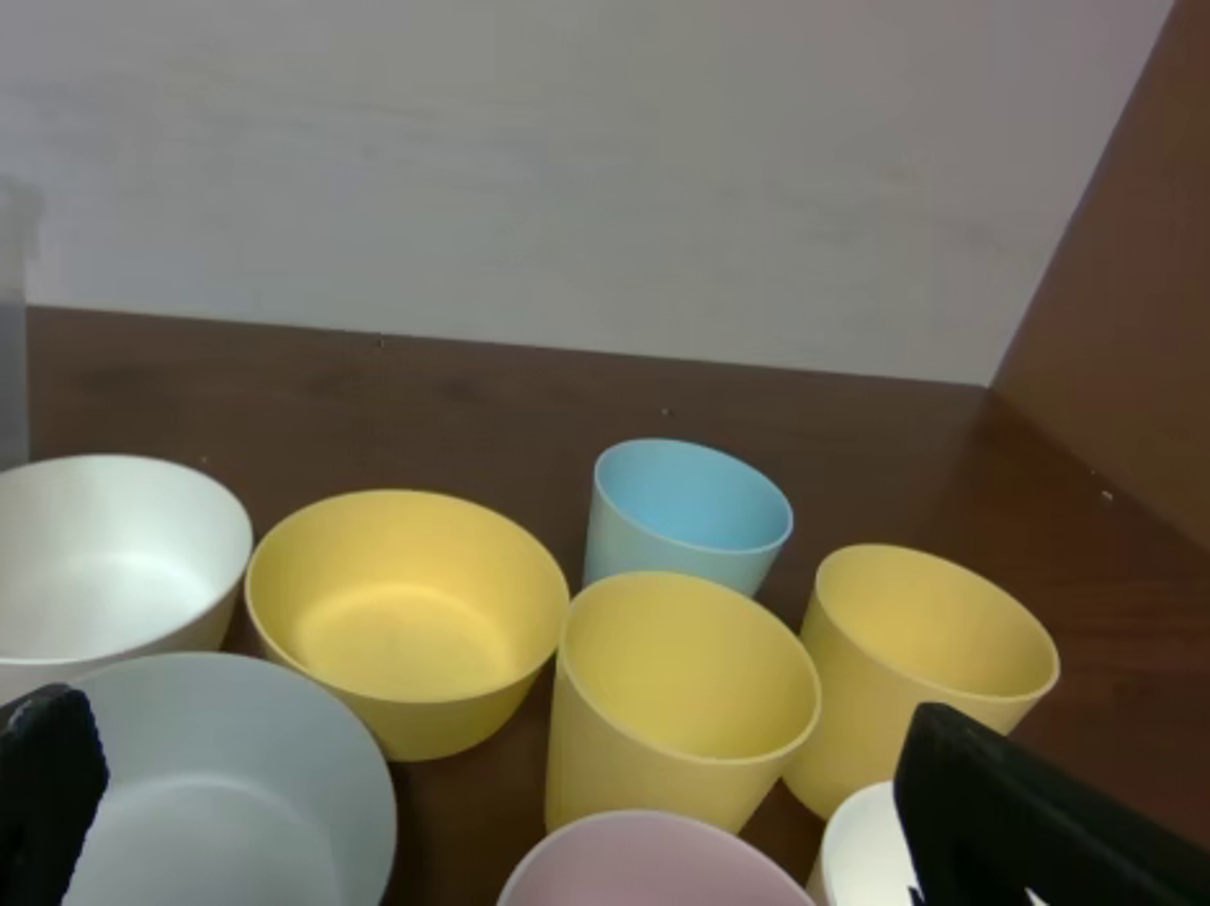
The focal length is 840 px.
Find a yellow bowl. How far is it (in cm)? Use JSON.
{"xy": [405, 588], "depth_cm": 36.6}
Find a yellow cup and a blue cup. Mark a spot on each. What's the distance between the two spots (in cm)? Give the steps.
Yellow cup: at (686, 703), depth: about 28.4 cm
Blue cup: at (691, 513), depth: about 35.3 cm
Gap across the image: about 6.3 cm
Depth gap = 35.3 - 28.4 = 6.9 cm
Total distance = sqrt(gap across the image^2 + depth gap^2) = sqrt(6.3^2 + 6.9^2) = 9.3 cm
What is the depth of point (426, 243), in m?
0.573
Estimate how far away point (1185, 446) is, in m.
0.522
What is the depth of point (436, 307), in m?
0.600
